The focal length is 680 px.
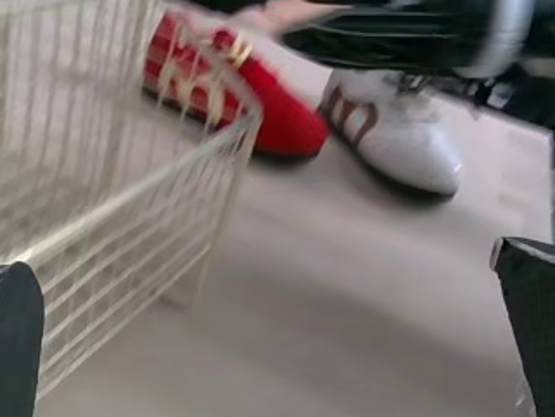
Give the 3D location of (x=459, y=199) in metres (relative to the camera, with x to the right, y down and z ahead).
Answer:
(0.126, -0.006, 0.493)

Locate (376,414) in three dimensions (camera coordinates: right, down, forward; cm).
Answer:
(4.1, 8.6, 28.5)

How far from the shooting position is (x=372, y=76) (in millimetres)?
517

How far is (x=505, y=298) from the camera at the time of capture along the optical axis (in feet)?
0.343

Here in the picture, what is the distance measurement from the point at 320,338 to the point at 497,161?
0.309m

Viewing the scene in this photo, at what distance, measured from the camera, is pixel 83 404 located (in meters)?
0.244

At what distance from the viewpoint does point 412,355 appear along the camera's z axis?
12.78 inches

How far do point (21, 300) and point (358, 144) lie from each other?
16.94 inches

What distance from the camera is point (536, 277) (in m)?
0.095

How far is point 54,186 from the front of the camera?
0.354 meters

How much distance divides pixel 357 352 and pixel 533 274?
22.8 centimetres

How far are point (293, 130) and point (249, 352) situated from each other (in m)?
0.209

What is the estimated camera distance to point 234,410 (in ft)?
0.865

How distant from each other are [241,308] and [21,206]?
123 millimetres

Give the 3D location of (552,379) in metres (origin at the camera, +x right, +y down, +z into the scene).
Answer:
(0.035, 0.022, 0.090)

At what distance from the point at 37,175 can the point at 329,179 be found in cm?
19.8

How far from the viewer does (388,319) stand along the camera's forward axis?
13.52 inches

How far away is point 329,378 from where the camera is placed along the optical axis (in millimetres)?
296
